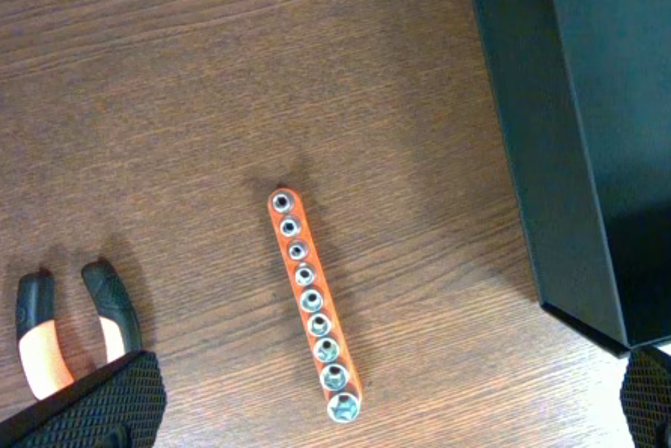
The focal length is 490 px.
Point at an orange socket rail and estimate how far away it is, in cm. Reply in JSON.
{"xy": [340, 380], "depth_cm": 24.1}
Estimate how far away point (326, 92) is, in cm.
25.8
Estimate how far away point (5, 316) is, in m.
0.248
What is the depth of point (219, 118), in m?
0.254
